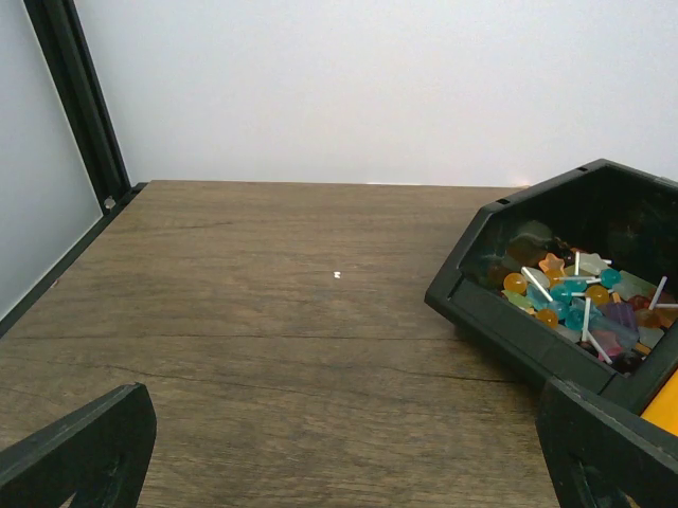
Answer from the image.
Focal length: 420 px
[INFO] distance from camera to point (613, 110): 17.3in
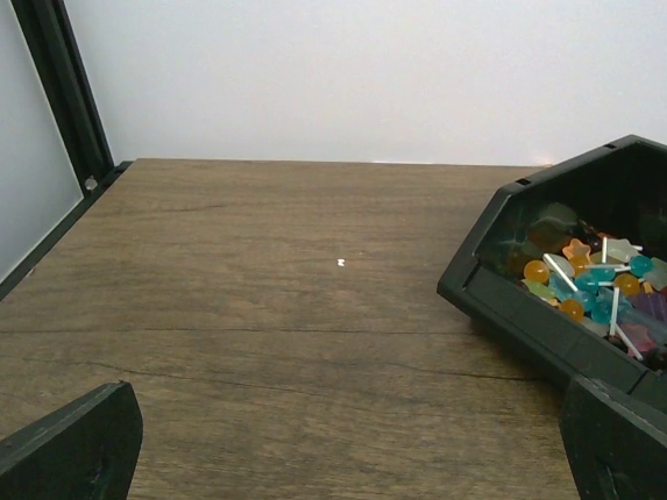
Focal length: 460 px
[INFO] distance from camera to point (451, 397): 9.1in
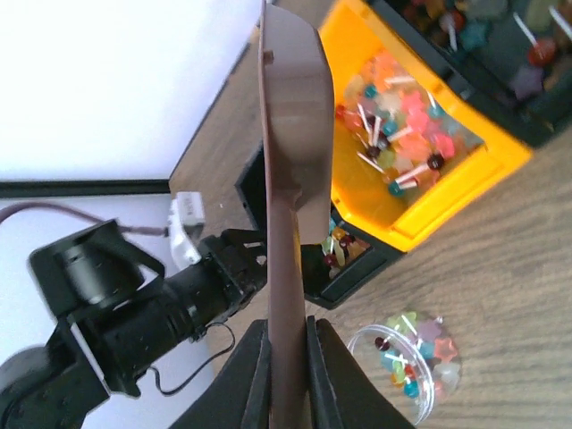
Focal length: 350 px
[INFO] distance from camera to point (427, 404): 10.6in
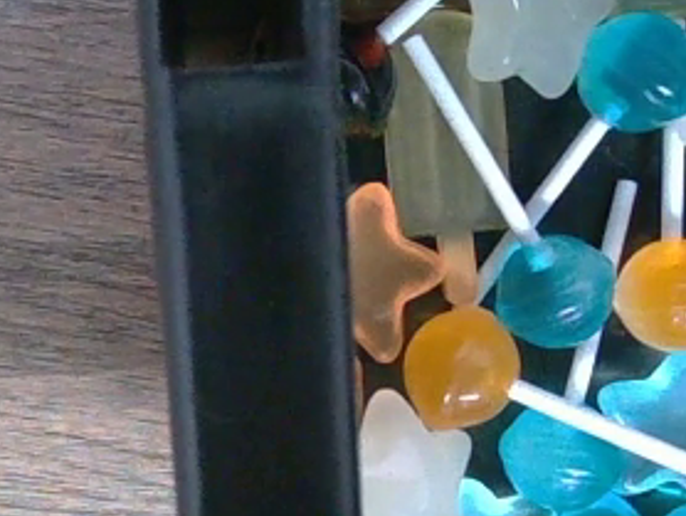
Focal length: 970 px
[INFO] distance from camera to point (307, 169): 2.0in
